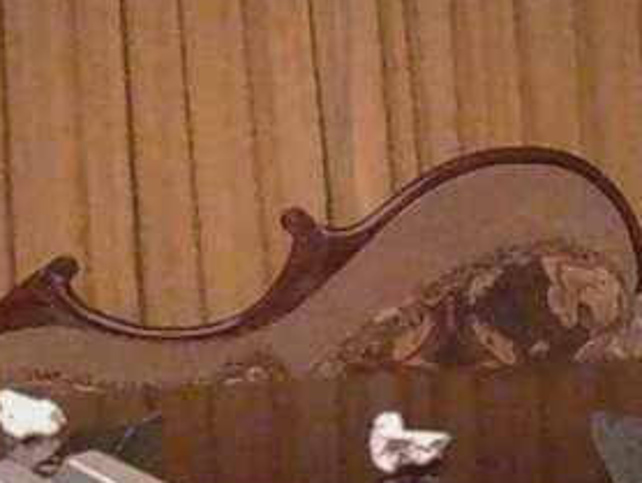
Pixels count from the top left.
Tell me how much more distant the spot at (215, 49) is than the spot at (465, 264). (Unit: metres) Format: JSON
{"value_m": 0.7}
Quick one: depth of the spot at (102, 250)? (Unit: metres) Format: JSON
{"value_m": 2.6}
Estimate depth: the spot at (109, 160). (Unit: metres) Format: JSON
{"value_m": 2.6}
